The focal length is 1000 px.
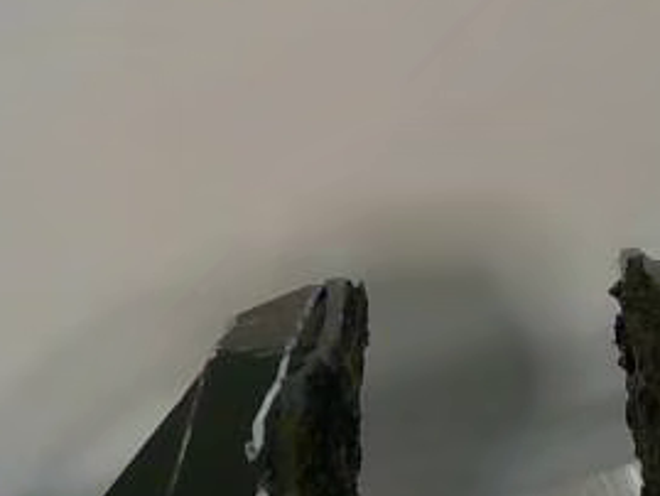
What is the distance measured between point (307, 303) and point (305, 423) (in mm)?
19

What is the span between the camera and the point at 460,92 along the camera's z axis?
22.2cm

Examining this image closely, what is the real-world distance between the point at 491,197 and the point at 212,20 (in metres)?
0.08

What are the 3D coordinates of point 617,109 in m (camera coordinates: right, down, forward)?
(0.063, -0.030, 0.213)

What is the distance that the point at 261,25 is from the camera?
0.24 metres

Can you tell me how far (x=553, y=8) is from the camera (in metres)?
0.22

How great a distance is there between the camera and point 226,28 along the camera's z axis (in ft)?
0.78

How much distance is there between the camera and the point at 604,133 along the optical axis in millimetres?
213

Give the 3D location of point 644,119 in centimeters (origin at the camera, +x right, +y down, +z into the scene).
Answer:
(6.9, -2.8, 21.1)

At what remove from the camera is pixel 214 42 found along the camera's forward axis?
23.9cm

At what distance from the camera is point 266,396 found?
7.7cm

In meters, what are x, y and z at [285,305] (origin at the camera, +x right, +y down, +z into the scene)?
(-0.004, 0.005, 0.094)

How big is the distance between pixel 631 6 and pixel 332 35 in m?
0.07

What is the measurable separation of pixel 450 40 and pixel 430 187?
0.114ft

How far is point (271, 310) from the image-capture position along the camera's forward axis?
9.5cm

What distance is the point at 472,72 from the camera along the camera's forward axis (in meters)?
0.22
